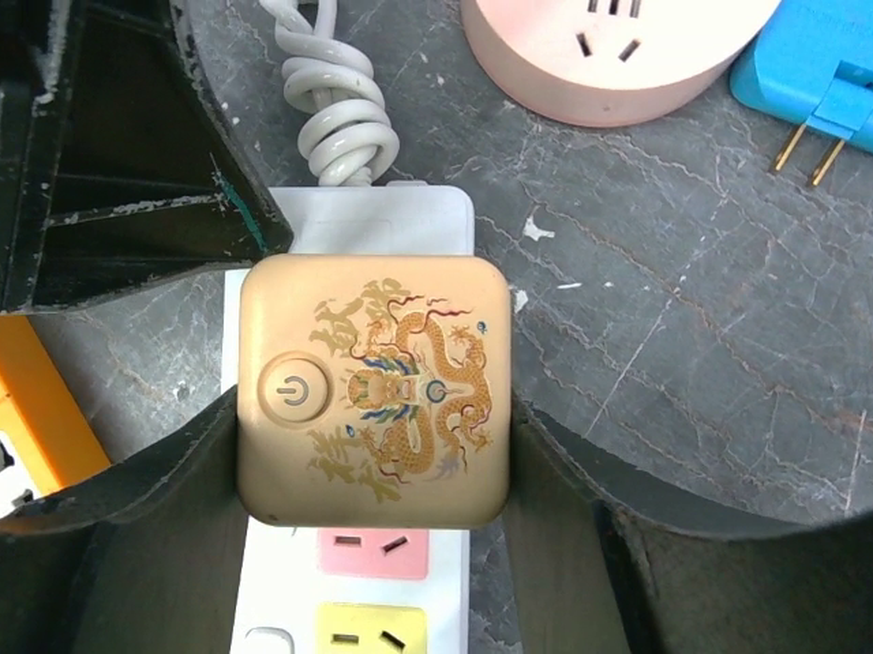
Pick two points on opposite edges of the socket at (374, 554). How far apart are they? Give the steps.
True size ~ 3.3 cm
Edge pixels: (319, 554), (428, 554)
Size in pixels = 428 - 319 = 109 px
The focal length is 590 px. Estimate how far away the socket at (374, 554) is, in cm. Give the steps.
Distance from the camera = focal length * true size / size in pixels = 590 * 3.3 / 109 = 17.9 cm
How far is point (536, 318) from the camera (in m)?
0.204
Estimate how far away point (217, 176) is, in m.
0.144
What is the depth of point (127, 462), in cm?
9.5
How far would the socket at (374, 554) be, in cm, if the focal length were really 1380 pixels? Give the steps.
Distance from the camera = focal length * true size / size in pixels = 1380 * 3.3 / 109 = 41.8 cm
